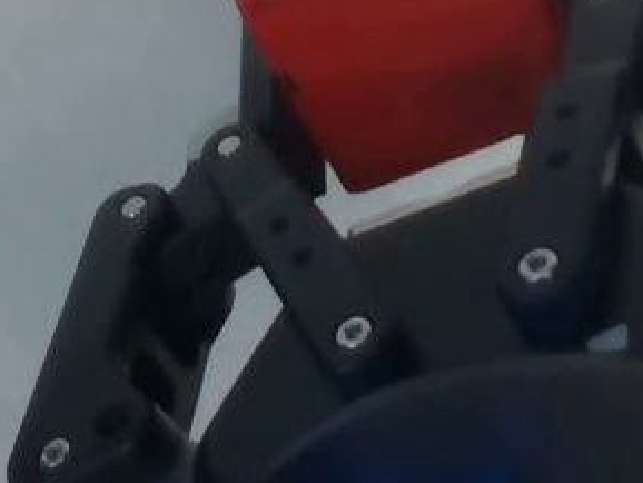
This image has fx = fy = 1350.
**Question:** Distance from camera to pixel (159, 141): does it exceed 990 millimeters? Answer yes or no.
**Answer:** no

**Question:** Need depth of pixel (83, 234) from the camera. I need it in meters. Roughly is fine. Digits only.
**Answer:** 0.52

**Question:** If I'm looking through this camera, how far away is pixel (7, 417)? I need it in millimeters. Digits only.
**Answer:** 613

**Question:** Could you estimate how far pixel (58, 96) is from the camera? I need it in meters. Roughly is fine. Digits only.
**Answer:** 0.47

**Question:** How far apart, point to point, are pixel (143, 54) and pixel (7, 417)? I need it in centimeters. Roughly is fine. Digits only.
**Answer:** 23

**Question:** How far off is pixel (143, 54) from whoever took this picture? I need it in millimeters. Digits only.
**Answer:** 455

